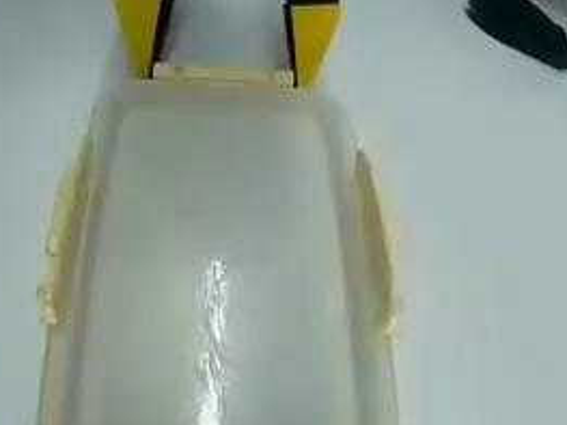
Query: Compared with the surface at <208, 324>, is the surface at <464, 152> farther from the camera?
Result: Yes.
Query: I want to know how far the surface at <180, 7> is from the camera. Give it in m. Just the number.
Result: 0.261
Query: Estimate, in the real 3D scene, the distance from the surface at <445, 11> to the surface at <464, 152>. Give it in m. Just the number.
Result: 0.175
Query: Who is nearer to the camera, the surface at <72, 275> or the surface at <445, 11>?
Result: surface at <72, 275>
